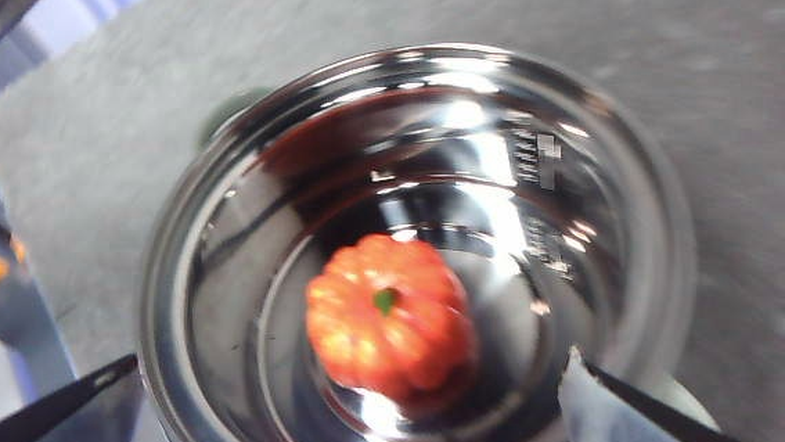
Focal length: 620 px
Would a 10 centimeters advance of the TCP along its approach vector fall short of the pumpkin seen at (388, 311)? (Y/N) Y.
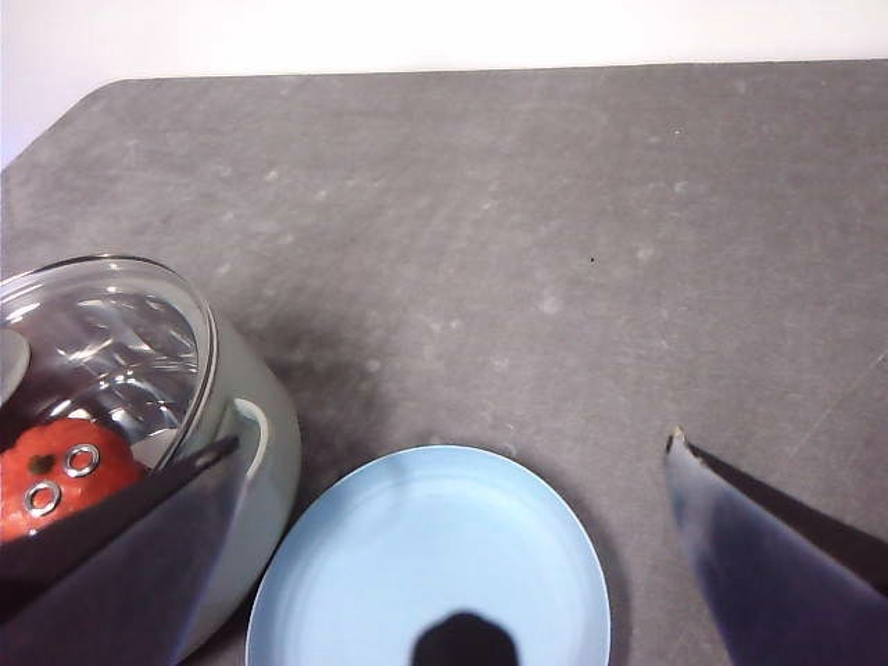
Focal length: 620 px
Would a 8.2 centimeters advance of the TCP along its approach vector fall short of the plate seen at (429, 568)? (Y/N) Y.
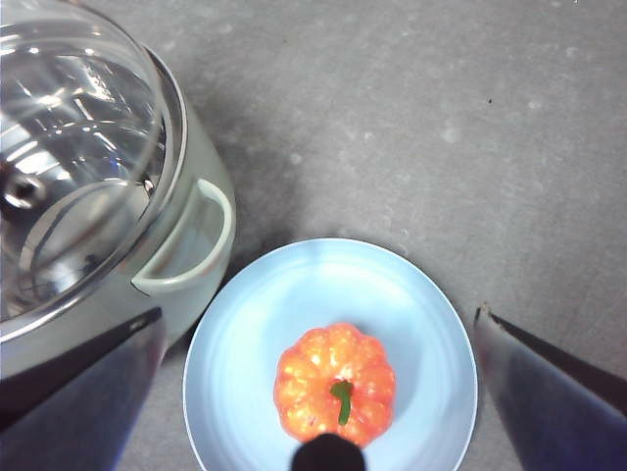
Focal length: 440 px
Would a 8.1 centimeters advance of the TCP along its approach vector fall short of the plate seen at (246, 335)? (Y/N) Y.
